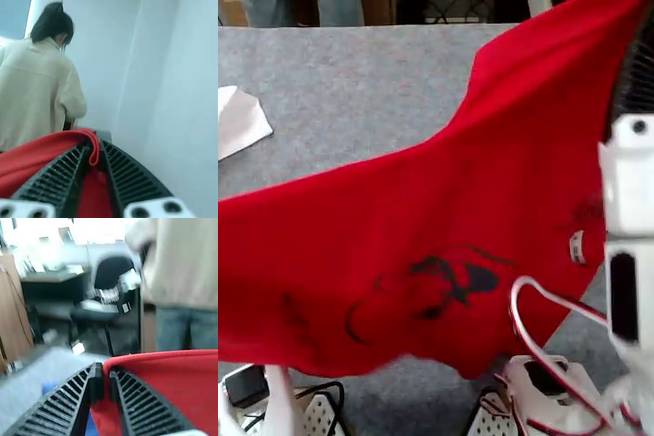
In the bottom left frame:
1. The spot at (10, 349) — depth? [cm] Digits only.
222.8
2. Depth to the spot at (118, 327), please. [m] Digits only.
2.560
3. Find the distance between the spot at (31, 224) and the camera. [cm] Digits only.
284.4
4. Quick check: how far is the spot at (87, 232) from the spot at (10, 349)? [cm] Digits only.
138.5
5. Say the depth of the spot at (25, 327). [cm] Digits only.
242.8
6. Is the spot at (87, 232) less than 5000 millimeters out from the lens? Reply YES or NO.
YES
